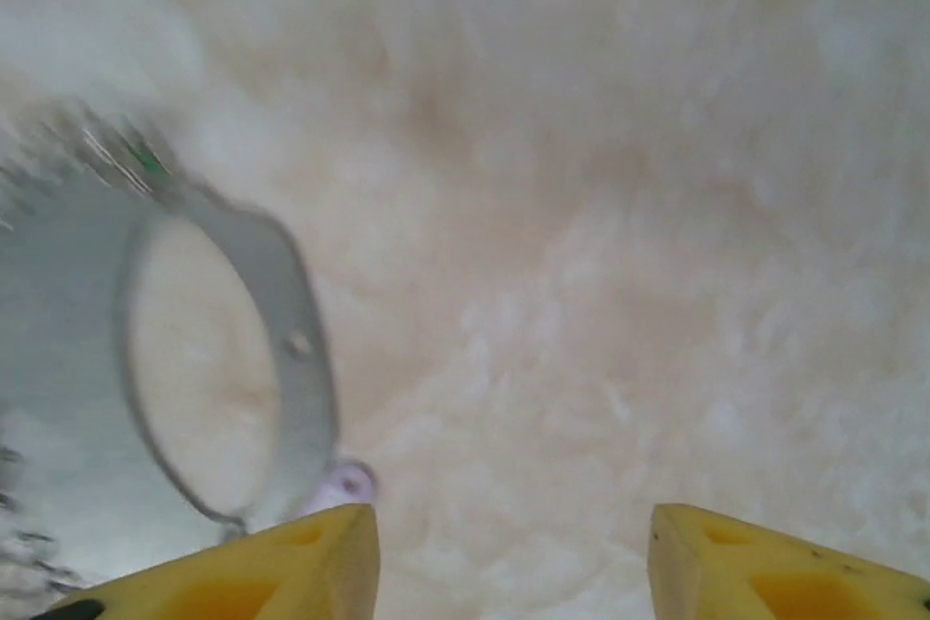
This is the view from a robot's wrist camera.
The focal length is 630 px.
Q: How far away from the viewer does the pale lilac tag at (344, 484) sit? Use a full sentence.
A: The camera's distance to the pale lilac tag at (344, 484) comes out to 24.3 centimetres.
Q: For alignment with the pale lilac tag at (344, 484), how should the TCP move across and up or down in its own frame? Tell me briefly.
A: Move 6.5 centimetres to the left and 9.8 centimetres down.
